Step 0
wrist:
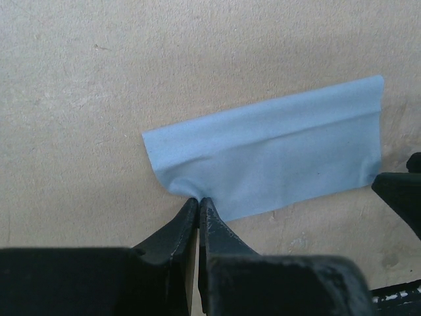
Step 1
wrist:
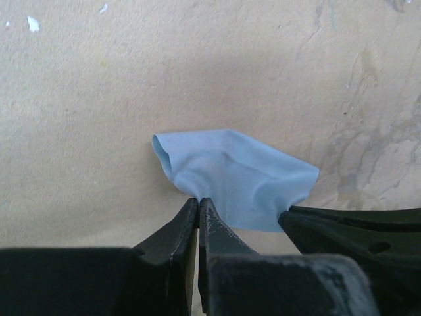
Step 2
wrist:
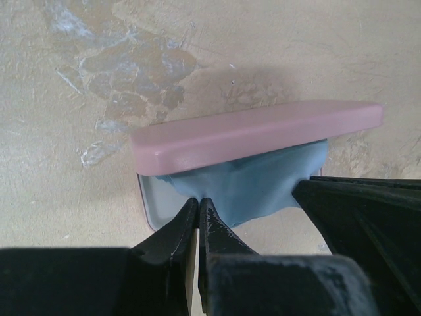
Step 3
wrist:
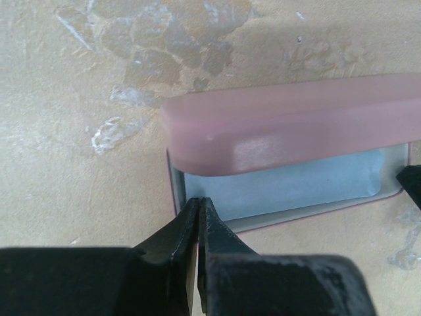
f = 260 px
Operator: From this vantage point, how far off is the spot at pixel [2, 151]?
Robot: 12.5 cm.
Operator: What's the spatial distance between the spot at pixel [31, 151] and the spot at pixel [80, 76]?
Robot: 4.5 cm.
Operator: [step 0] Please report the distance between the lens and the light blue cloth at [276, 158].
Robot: 15.1 cm.
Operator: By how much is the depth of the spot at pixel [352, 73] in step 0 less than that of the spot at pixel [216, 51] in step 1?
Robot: 2.4 cm.
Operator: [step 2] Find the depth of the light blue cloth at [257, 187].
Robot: 15.6 cm.
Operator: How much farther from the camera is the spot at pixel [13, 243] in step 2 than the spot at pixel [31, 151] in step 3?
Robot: 4.6 cm.
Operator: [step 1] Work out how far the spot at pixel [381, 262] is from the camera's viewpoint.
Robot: 10.1 cm.
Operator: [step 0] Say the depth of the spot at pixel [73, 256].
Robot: 3.2 cm.
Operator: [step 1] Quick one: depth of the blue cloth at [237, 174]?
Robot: 16.7 cm.
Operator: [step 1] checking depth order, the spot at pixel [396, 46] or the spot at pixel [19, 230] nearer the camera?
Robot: The spot at pixel [19, 230].
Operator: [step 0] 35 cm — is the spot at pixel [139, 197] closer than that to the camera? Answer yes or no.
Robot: Yes.
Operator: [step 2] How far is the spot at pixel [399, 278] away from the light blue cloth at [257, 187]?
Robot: 7.9 cm.
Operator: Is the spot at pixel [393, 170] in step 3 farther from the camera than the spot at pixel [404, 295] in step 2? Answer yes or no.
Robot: Yes.
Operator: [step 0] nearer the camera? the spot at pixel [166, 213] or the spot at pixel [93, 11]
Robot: The spot at pixel [93, 11].
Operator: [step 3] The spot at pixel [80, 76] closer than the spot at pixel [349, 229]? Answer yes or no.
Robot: Yes.
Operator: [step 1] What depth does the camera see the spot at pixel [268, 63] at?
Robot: 18.5 cm.
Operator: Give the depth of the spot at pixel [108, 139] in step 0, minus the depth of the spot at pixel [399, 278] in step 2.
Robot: 3.8 cm.
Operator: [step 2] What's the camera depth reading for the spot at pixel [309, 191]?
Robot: 14.1 cm.
